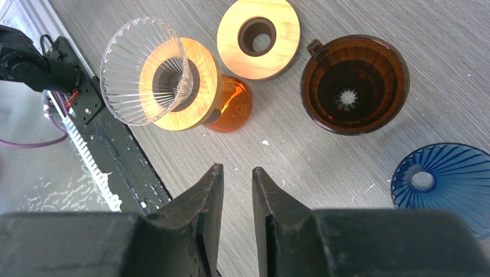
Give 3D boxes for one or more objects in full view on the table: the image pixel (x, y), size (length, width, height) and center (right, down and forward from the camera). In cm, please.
1. brown coffee dripper: [356, 84], [10.3, 10.3, 8.2], [12.6, -5.5, 30.2] cm

